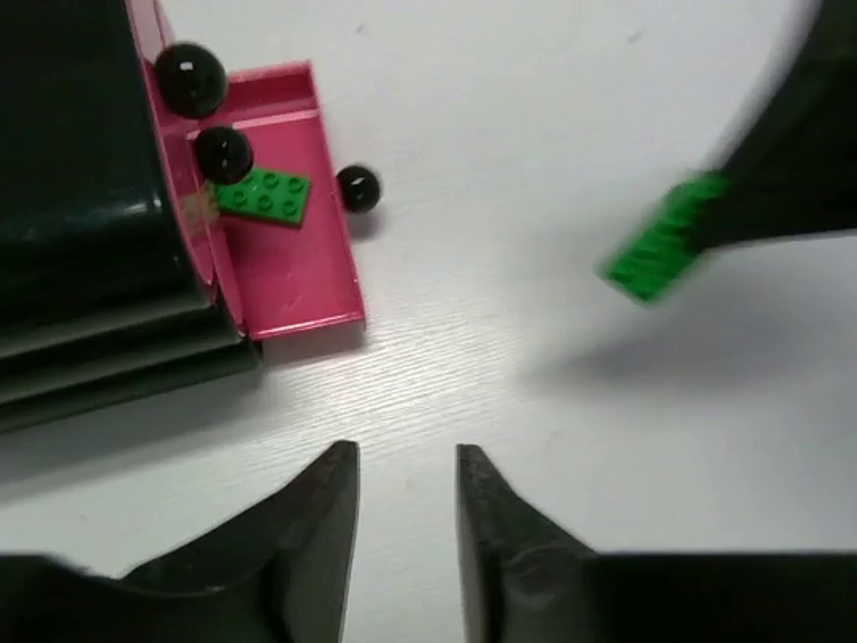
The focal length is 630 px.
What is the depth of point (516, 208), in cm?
43.0
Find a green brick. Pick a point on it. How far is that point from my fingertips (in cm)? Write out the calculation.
Where the fingertips would meet: pixel (405, 457), depth ≈ 14.9 cm
Green brick: pixel (267, 194), depth ≈ 38.8 cm
Forward = object depth - fingertip depth = 38.8 - 14.9 = 23.9 cm
Right of the fingertips ≈ -9.5 cm
Down from the fingertips ≈ -13.7 cm
Total distance = √(forward² + right² + down²) = √(23.9² + (-9.5)² + (-13.7)²) = 29.1 cm
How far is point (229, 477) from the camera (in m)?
0.382
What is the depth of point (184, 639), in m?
0.049
